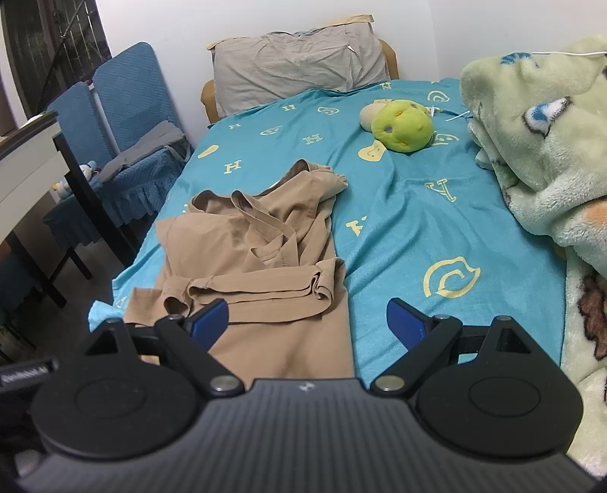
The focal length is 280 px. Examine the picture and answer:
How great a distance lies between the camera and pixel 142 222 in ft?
3.378

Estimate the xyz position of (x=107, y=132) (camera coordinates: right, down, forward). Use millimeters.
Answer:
(-1078, -562, 1157)

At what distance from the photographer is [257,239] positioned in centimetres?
36.0

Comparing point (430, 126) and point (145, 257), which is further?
point (430, 126)

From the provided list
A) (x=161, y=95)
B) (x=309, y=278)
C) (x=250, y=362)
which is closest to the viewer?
(x=250, y=362)

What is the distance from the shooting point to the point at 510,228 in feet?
1.002

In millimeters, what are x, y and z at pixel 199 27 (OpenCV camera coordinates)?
(-509, -972, 971)

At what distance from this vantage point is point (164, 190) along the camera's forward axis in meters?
0.976

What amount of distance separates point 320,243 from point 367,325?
0.118 meters

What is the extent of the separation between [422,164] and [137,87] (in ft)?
4.465

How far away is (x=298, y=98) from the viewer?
91.9cm

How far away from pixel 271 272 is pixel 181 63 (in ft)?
4.268

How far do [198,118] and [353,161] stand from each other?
1.073m

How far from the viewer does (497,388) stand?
0.155 feet

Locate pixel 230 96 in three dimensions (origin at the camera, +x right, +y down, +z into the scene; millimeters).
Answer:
(-306, -548, 978)

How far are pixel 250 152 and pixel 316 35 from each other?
68.0 cm

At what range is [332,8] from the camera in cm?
94.2

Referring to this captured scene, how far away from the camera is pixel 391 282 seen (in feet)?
0.937

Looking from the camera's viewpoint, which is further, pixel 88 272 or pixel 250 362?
pixel 88 272

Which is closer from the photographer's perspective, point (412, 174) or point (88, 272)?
point (412, 174)

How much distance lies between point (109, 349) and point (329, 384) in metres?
0.071

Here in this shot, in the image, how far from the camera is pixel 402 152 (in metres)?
0.530

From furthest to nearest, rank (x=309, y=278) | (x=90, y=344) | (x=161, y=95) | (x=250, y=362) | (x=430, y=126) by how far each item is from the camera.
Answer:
(x=161, y=95), (x=430, y=126), (x=309, y=278), (x=250, y=362), (x=90, y=344)
